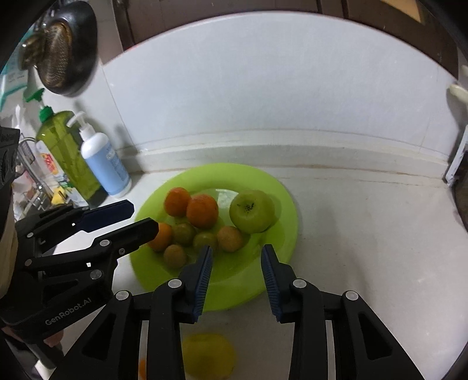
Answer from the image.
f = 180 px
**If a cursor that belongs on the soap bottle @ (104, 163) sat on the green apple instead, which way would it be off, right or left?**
right

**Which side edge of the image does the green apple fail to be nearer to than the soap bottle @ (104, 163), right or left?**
left

